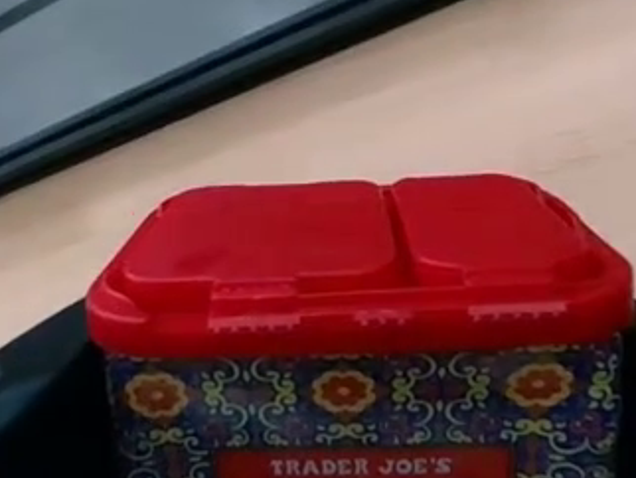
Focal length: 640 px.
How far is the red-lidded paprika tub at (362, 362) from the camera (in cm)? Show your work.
True size ≈ 5.6 cm
Edge pixels: (105, 360), (621, 360)
Size in the image = 621 − 105 = 516 px
Distance = focal length × true size / size in the image = 640 × 5.6 / 516 = 6.9 cm
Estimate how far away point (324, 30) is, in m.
0.338
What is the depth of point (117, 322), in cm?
7.0
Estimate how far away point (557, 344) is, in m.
0.068
